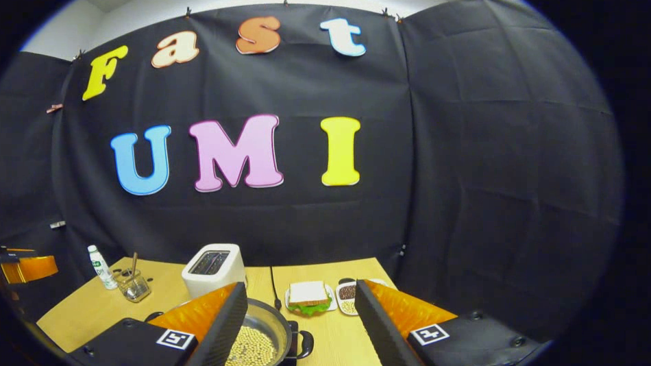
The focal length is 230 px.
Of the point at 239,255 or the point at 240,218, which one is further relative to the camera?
the point at 240,218

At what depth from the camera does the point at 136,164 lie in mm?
701

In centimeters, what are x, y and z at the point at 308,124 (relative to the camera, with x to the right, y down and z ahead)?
(-6.4, -27.2, 87.4)

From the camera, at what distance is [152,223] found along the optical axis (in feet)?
2.49

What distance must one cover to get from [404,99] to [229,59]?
0.84 metres

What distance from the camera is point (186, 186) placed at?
78.5 centimetres

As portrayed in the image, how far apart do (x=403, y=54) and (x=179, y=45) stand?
1.14 m

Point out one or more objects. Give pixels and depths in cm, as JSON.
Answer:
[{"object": "sandwich plate", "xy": [308, 297], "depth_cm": 51.7}, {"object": "divided tray", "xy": [348, 303], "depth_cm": 52.4}, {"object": "pot", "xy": [258, 345], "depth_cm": 31.6}]

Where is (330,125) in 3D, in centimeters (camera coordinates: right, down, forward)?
(2.6, -27.0, 89.6)

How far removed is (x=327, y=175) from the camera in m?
0.92

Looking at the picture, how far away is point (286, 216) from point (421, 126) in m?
0.77

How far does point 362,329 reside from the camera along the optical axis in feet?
1.40

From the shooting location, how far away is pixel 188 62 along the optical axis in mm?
704

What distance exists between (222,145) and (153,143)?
32.8 centimetres

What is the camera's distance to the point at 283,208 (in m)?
0.89

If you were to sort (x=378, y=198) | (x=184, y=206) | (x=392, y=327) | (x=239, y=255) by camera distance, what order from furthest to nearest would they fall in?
(x=378, y=198) → (x=184, y=206) → (x=239, y=255) → (x=392, y=327)

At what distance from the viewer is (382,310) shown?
96 millimetres

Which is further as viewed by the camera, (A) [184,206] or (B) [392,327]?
(A) [184,206]
